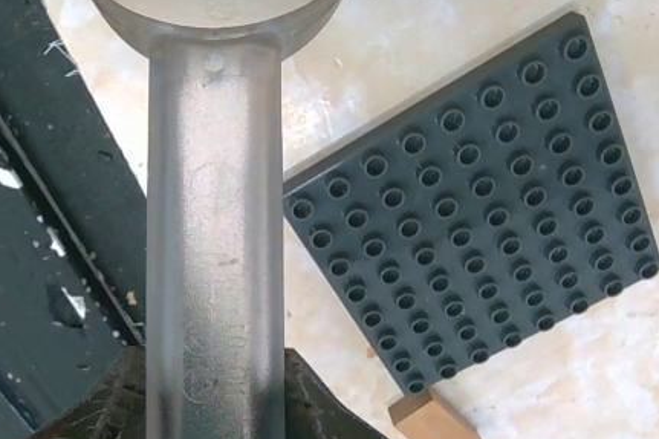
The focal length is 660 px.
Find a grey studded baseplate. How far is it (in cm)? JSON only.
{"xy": [479, 201], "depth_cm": 26.5}
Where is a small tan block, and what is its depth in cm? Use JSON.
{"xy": [435, 430], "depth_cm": 32.8}
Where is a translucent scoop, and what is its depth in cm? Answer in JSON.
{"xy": [213, 245], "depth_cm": 11.7}
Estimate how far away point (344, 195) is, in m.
0.256
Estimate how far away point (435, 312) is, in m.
0.292
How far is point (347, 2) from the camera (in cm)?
23.0
